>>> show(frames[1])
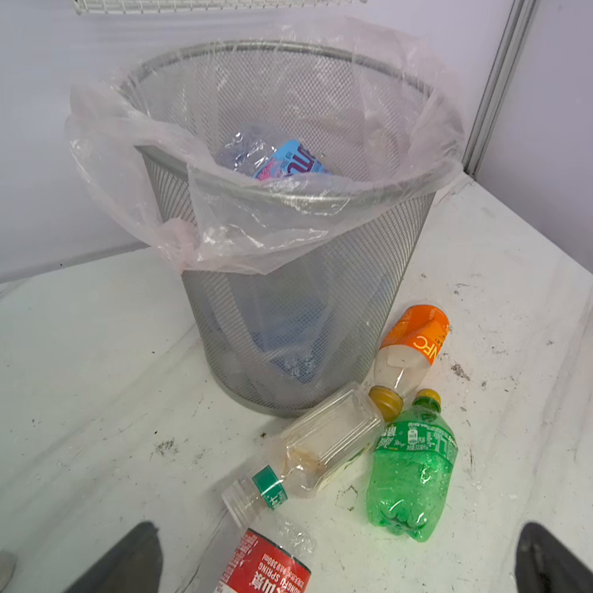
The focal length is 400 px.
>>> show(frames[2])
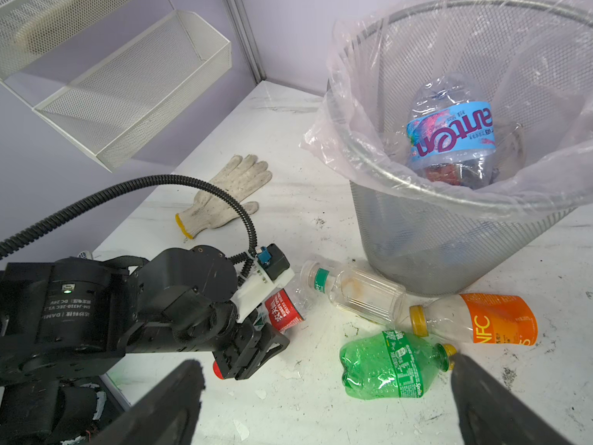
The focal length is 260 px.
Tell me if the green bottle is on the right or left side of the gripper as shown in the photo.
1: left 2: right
2: right

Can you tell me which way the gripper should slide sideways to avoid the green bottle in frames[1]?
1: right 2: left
2: left

